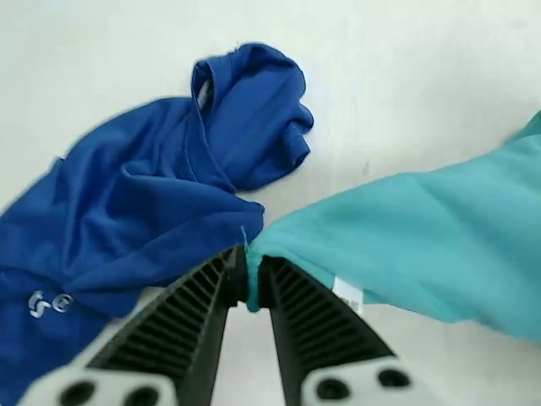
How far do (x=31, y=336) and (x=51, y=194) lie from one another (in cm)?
9.8

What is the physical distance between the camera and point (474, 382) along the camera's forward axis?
0.203 meters

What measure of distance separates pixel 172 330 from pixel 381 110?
211 millimetres

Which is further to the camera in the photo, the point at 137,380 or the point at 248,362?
the point at 248,362

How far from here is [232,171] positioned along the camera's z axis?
0.827 feet

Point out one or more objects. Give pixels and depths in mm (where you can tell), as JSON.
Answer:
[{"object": "crumpled blue shirt", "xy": [143, 203], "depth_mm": 249}, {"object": "teal shirt", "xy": [423, 227]}]

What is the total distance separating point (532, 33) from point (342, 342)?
0.836 ft

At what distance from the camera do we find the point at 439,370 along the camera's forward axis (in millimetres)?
209

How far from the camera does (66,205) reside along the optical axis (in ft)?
0.841

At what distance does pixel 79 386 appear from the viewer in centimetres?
7.1

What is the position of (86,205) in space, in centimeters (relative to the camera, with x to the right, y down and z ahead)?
(-12.5, 0.2, 26.0)

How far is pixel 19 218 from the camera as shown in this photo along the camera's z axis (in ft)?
0.861

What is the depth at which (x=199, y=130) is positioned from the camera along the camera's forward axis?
25.1 centimetres

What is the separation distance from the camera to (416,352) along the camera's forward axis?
0.214m

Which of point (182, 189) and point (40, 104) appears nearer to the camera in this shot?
point (182, 189)

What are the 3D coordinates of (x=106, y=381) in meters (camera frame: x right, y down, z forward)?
(-0.031, 0.033, 0.071)

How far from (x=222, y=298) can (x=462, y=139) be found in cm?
19.1

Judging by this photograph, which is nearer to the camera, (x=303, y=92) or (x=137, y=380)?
(x=137, y=380)
